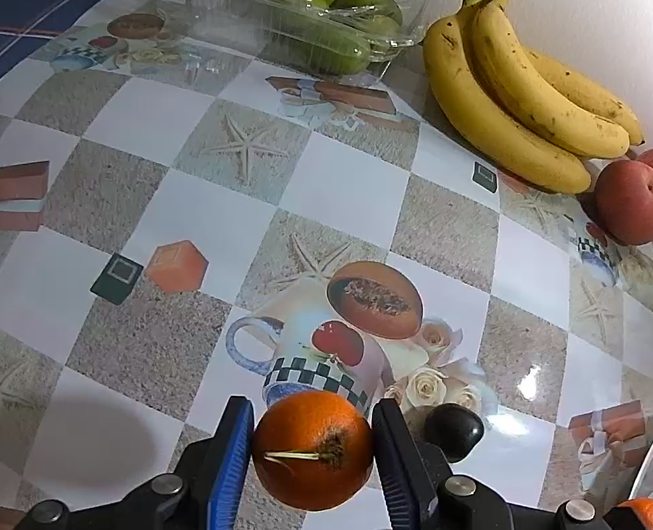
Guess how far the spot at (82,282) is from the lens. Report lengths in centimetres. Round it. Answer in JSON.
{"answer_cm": 18}

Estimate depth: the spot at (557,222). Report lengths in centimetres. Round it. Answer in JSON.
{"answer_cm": 27}

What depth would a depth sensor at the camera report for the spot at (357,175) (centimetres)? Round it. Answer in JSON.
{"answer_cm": 24}

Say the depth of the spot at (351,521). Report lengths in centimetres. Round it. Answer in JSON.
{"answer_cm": 16}

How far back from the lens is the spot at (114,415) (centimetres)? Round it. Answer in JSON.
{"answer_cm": 16}

